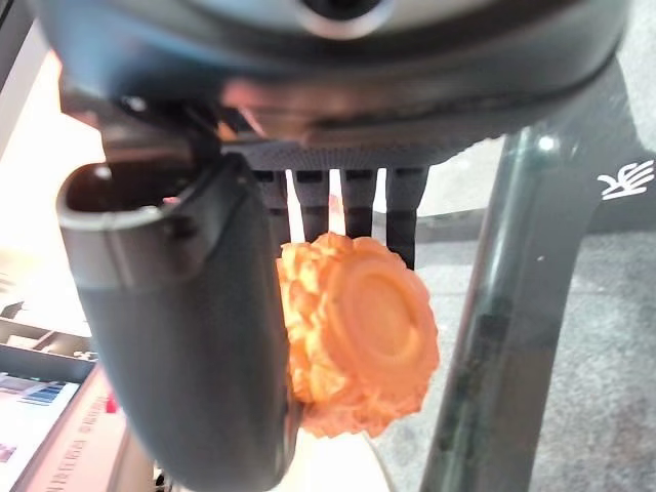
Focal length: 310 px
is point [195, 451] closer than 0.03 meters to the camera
no

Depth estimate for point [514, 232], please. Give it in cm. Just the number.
22.1

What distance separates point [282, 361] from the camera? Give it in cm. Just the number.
7.3

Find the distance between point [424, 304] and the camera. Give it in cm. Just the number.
11.9

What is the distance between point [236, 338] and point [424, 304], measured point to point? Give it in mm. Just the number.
83

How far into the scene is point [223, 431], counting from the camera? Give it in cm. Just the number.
6.1

